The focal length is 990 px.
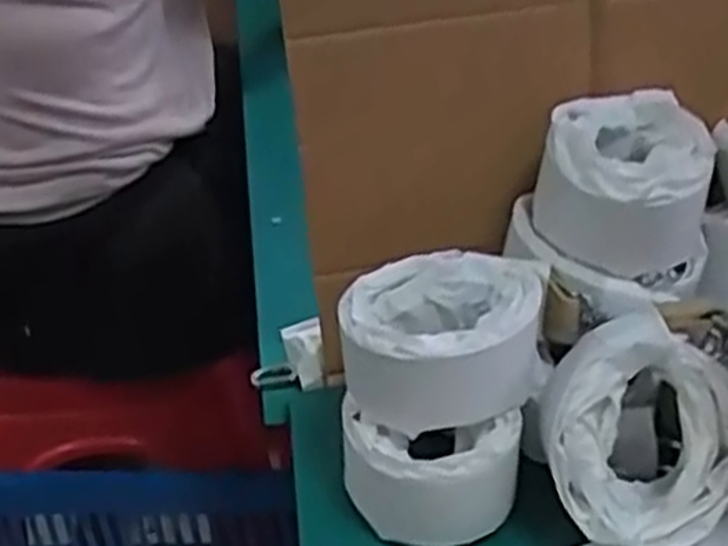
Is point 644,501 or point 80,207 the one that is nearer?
point 644,501

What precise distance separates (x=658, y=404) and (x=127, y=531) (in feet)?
2.275

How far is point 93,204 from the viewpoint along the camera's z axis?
0.862 metres

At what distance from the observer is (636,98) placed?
1.737 feet

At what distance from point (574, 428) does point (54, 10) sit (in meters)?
0.595

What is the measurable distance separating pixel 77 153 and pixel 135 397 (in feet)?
0.954

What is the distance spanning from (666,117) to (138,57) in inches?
19.39

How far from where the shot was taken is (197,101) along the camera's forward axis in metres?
0.902

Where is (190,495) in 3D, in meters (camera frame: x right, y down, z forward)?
(-0.176, 0.227, 0.999)

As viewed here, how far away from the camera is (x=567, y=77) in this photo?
21.51 inches

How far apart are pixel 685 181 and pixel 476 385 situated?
136 millimetres

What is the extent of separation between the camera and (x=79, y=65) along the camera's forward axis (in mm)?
869

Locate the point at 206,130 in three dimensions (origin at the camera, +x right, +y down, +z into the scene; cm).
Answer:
(-14.8, -13.3, 91.8)

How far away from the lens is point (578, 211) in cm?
48.8

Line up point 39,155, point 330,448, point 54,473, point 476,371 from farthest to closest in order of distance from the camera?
point 54,473
point 39,155
point 330,448
point 476,371

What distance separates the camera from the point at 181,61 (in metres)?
0.884

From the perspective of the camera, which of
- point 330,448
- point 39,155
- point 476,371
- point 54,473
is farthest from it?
point 54,473

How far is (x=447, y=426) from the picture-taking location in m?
0.464

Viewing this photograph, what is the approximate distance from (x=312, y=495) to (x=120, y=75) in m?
0.481

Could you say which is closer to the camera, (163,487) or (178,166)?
(178,166)

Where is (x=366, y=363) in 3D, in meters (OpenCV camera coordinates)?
(0.001, 0.042, 0.460)

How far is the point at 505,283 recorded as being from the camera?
495mm

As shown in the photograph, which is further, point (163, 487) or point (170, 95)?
point (163, 487)
